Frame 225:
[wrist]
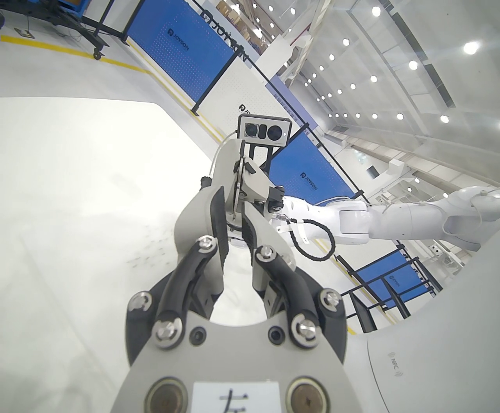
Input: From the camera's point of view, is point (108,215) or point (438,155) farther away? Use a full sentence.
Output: Measured from the camera, the farther of point (438,155) and point (108,215) is point (438,155).
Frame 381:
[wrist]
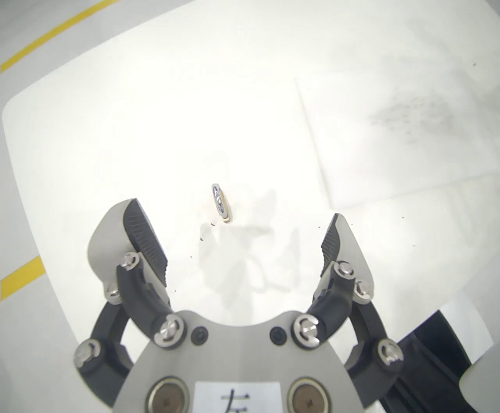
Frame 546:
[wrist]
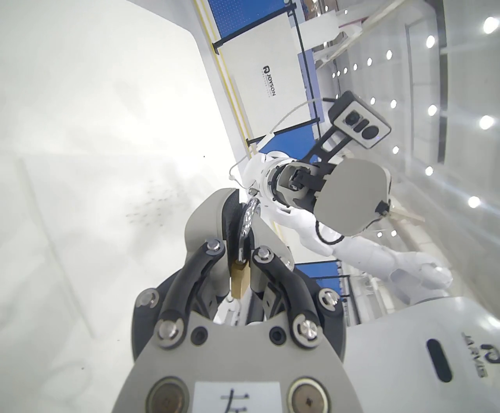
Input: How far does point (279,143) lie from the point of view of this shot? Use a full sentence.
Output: The depth of point (279,143) is 3.30 metres.
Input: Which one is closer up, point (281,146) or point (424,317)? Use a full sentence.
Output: Checking point (281,146) against point (424,317), the one with less depth is point (424,317).
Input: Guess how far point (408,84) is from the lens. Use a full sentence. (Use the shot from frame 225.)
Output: The z-distance from the camera to point (408,84) is 4.52 metres.
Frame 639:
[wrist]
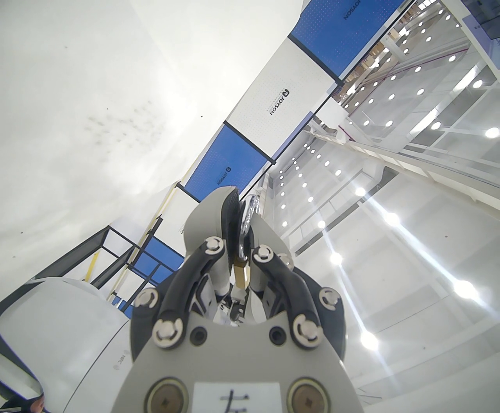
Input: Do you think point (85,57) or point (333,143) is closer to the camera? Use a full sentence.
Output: Comparing point (85,57) with point (333,143), the nearer to the camera is point (85,57).
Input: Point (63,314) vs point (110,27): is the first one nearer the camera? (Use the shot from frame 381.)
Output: Yep
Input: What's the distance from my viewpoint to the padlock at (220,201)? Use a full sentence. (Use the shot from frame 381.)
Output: The distance between the lens and the padlock at (220,201) is 0.23 metres.
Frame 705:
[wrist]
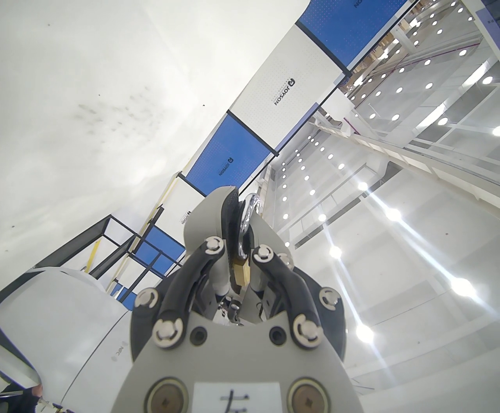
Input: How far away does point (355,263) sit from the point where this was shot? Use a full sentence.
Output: The distance between the lens and point (355,263) is 7.48 metres.
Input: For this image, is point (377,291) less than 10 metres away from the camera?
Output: Yep
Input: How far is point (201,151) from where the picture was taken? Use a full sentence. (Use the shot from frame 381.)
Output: Point (201,151) appears at a camera distance of 0.26 metres.
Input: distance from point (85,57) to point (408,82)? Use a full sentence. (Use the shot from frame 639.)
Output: Going straight from point (85,57) to point (408,82) covers 13.29 metres.
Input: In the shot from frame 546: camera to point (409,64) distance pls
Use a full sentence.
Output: Seen from the camera, point (409,64) lies at a depth of 4.61 metres.
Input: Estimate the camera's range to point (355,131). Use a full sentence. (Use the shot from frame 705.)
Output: The distance between the lens and point (355,131) is 9.73 metres.
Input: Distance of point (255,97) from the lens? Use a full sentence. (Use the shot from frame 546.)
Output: Looking through the camera, point (255,97) is about 2.92 metres away.
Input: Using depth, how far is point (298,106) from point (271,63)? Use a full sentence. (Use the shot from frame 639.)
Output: The 3D distance between point (298,106) and point (271,63) comes to 0.71 metres.
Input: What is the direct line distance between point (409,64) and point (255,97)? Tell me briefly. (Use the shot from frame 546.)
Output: Straight-line distance, point (409,64) to point (255,97): 5.14 metres.
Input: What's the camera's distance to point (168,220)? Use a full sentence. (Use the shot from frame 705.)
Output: Point (168,220) lies at roughly 5.10 metres from the camera.
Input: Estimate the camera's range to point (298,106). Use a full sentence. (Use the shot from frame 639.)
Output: Along the camera's viewing axis, point (298,106) is 2.82 metres out.
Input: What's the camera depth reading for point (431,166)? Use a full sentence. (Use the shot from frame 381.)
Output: Along the camera's viewing axis, point (431,166) is 0.26 metres out.
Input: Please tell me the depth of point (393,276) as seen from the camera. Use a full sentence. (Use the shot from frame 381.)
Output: Relative to the camera, point (393,276) sits at a depth of 0.24 metres.
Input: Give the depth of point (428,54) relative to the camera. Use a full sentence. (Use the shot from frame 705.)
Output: The picture puts point (428,54) at a depth of 7.83 metres.
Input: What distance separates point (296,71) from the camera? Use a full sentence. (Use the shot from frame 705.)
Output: From where the picture was taken, point (296,71) is about 2.59 metres away.
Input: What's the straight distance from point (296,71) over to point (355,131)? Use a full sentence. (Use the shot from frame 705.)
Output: Taking depth into account, point (296,71) and point (355,131) are 9.11 metres apart.
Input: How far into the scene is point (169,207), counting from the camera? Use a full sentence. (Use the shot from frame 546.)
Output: The camera's distance to point (169,207) comes out to 0.34 metres.
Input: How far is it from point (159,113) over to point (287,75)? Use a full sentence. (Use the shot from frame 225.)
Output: Taking depth into account, point (159,113) and point (287,75) are 7.35 metres apart.
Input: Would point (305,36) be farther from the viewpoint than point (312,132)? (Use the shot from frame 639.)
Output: Nope
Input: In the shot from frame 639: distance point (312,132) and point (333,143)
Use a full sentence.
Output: The estimated distance from point (333,143) to point (312,132) is 1.49 metres.
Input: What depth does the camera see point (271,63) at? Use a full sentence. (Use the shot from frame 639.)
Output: Point (271,63) appears at a camera distance of 2.63 metres.
